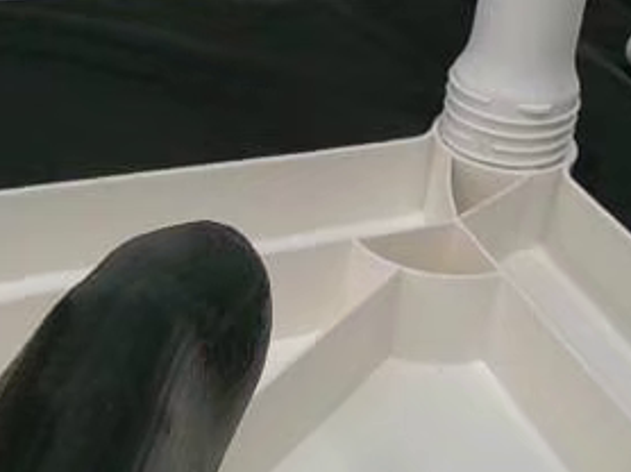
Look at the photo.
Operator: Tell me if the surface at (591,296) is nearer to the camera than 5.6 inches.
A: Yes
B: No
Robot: B
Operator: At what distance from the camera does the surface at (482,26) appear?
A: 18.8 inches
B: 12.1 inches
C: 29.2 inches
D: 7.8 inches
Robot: B
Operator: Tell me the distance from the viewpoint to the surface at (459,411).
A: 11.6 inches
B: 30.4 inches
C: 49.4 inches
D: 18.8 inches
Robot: A
